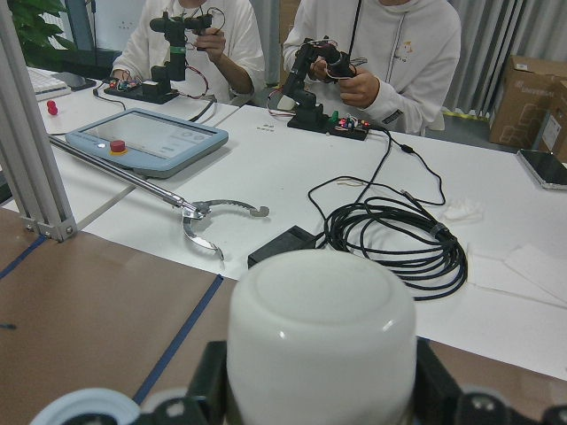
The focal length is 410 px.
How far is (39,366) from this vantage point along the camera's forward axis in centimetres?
38.9

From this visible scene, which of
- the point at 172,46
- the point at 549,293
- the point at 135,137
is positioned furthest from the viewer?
the point at 172,46

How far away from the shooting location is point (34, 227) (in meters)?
0.527

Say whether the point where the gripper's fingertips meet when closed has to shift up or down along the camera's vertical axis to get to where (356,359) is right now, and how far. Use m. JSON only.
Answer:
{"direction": "up", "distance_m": 0.020}

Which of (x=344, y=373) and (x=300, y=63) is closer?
(x=344, y=373)

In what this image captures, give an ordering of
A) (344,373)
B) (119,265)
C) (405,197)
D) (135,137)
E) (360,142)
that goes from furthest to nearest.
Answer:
(360,142)
(135,137)
(405,197)
(119,265)
(344,373)

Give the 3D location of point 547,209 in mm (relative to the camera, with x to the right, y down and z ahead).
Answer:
(492, -6, 770)

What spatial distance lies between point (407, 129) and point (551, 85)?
172.1 cm

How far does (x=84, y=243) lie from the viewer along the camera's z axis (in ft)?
1.736

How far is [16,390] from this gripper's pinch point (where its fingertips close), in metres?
0.345

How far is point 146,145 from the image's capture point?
85.6cm

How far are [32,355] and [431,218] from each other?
60.0 cm

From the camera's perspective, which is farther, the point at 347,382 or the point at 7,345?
the point at 7,345

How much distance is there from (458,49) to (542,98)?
1.621 metres

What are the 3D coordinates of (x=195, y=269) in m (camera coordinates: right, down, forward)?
(-0.109, 0.069, 0.500)

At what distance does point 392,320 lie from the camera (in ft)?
0.376

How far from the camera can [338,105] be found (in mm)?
1171

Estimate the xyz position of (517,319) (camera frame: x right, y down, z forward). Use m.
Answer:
(0.313, 0.144, 0.553)

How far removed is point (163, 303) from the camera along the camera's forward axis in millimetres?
457

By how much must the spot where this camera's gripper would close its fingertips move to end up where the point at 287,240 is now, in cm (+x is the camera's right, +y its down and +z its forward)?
(-0.9, -1.5, 46.7)

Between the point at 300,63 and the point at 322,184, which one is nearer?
the point at 322,184

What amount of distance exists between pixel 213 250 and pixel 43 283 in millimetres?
237

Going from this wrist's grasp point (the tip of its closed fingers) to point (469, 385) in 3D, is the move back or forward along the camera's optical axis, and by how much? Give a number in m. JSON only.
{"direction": "forward", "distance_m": 0.229}

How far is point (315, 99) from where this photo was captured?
1010 mm

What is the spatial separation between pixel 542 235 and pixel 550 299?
15.9 centimetres

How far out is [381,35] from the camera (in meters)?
1.203

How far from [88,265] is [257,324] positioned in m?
0.451
